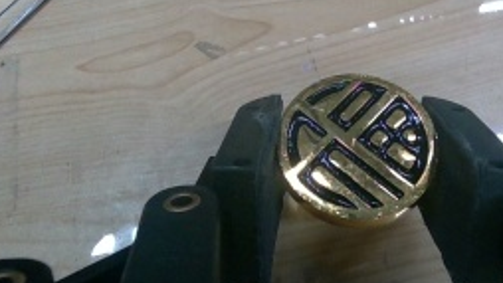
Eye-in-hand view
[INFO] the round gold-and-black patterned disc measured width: 1.2 inches
